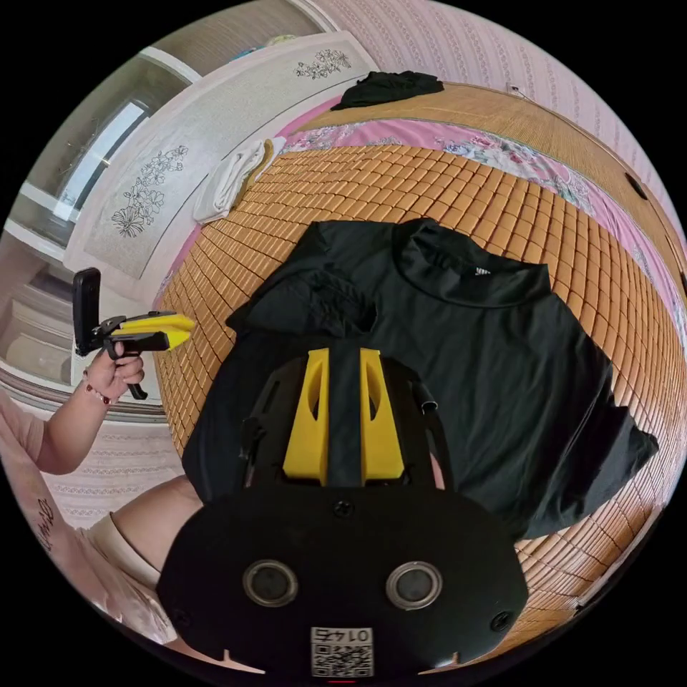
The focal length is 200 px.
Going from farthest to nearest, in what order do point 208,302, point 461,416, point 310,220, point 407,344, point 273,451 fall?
point 208,302, point 310,220, point 407,344, point 461,416, point 273,451

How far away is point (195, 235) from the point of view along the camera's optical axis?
591 millimetres

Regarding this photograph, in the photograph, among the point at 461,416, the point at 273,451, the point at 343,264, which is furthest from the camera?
the point at 343,264

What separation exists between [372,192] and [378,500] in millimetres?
407

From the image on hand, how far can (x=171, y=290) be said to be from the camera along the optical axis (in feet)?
1.854

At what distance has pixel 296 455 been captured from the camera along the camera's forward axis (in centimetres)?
6.2

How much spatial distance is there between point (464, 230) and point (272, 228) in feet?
1.217

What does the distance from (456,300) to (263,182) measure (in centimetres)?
65.4

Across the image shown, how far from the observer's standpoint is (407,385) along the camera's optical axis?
0.291ft

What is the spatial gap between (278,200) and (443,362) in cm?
50.8

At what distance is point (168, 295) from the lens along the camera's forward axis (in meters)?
0.566

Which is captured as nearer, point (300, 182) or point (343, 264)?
point (343, 264)

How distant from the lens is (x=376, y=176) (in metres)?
0.297

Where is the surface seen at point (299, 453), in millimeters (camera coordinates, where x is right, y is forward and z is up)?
(-16, 63, -35)

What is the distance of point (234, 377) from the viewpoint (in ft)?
1.021

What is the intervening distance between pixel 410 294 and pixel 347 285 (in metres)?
0.080

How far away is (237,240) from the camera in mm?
426

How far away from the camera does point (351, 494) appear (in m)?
0.047

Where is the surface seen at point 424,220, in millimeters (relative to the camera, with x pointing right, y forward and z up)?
(107, 223, 173)

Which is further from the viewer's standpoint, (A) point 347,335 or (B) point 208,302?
(B) point 208,302

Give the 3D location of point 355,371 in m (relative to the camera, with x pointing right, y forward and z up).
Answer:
(0.013, 0.237, -0.024)

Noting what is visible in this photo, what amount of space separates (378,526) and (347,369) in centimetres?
20.3
